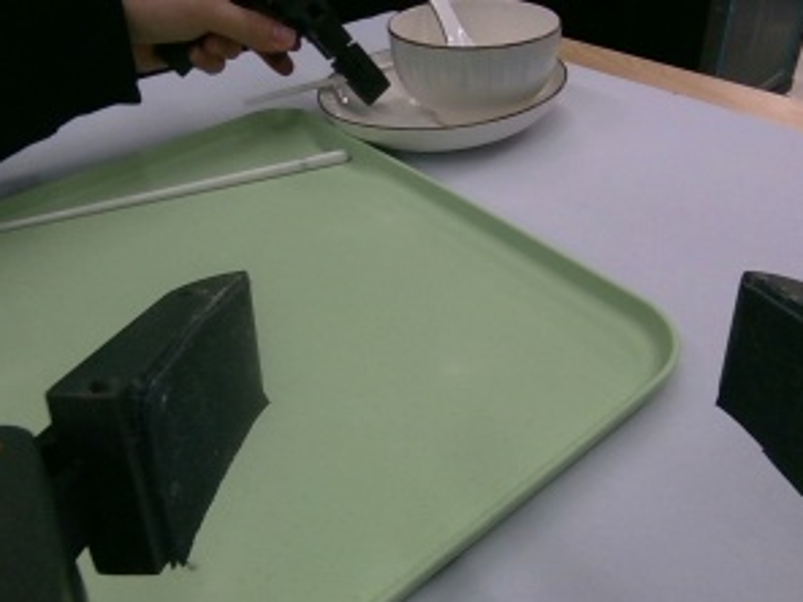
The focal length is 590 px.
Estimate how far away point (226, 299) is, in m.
0.09
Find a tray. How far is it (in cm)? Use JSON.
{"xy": [462, 356], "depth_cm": 25.4}
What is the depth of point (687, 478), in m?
0.20
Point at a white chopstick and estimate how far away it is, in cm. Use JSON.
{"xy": [335, 155], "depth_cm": 40.0}
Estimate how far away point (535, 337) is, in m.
0.26
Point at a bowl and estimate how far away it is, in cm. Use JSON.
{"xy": [484, 77], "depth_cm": 37.5}
